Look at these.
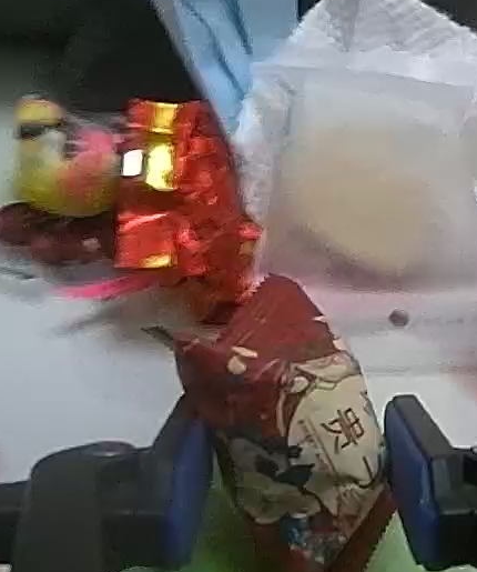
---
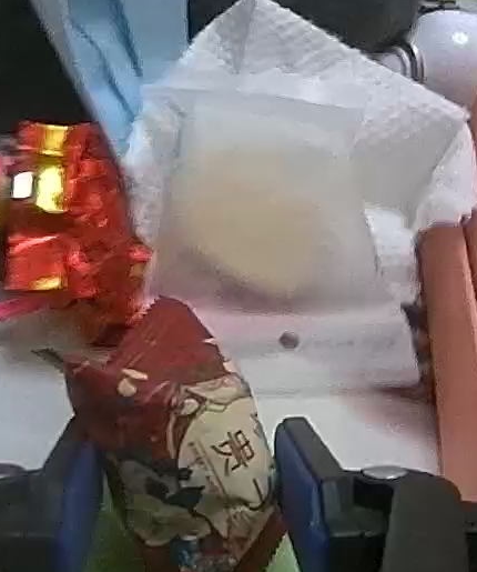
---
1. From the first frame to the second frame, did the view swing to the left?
No.
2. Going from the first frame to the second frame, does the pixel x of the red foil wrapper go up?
No.
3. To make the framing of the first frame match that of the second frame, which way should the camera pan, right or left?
Right.
